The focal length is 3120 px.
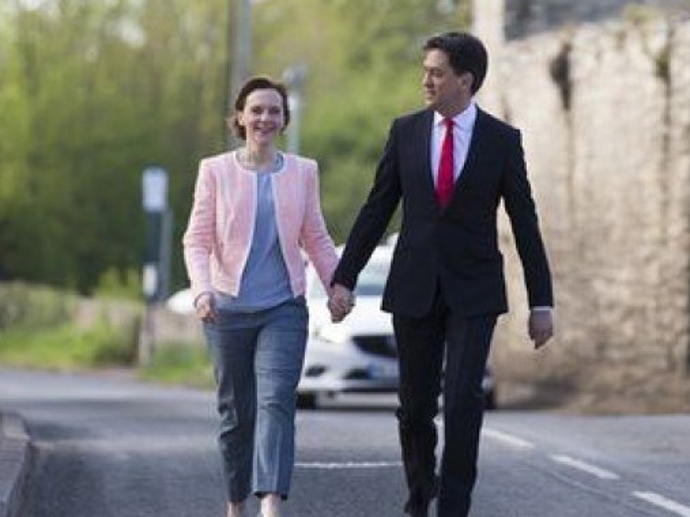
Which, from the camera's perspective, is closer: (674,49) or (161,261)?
(674,49)

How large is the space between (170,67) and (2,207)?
5352 millimetres

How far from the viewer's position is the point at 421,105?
76.5m

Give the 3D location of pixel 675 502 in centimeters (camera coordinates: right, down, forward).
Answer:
(154, 113, 1448)

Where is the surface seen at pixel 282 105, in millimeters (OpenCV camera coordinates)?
(-251, -615, 12541)

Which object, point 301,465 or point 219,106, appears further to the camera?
point 219,106

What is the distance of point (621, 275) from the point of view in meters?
32.6

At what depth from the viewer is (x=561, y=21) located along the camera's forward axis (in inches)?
1671

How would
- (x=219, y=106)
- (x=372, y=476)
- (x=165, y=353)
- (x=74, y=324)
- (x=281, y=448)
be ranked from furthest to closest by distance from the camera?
(x=219, y=106)
(x=74, y=324)
(x=165, y=353)
(x=372, y=476)
(x=281, y=448)

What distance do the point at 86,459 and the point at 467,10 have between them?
28.8m

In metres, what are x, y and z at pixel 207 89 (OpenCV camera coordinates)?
(-3.34, -4.12, 75.99)

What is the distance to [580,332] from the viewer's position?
113ft

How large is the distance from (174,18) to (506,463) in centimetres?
5978

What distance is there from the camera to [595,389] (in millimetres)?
32032

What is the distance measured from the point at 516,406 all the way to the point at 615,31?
4.09 metres

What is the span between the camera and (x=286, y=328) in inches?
491

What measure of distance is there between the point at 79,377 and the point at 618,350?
58.6ft

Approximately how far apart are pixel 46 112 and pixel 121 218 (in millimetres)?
3245

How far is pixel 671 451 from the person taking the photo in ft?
59.7

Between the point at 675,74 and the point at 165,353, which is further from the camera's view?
the point at 165,353

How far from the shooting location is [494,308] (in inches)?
486

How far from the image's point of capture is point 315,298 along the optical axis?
28.6m

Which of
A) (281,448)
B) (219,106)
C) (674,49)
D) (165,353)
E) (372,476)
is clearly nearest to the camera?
(281,448)
